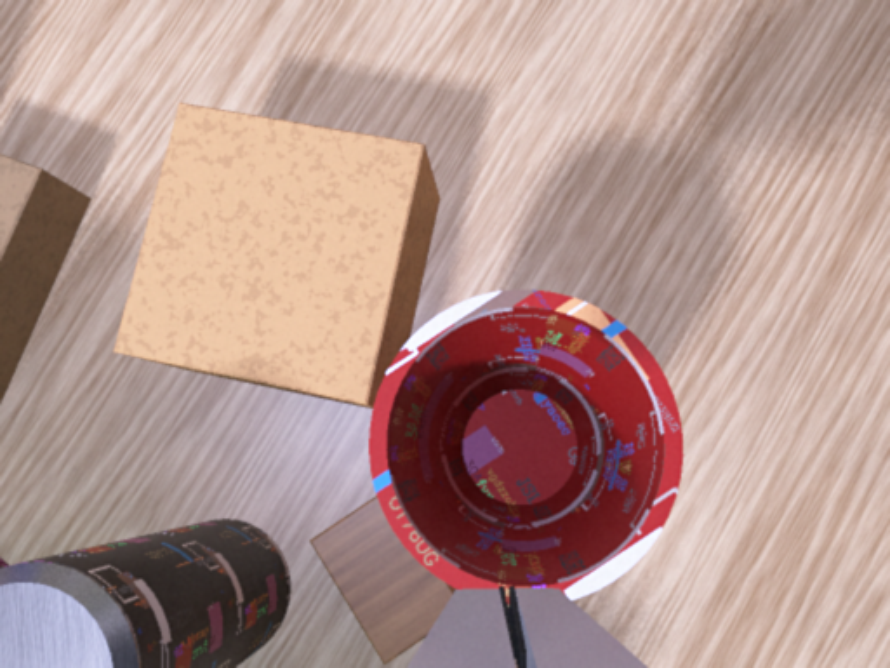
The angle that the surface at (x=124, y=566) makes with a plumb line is 0 degrees.
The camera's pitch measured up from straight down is 10 degrees.
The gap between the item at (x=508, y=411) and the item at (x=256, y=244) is 17 mm.
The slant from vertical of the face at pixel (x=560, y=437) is 90 degrees.
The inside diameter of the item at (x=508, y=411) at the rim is 69 mm.
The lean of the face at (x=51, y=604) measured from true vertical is 90 degrees.
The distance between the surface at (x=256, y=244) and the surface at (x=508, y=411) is 115 mm.
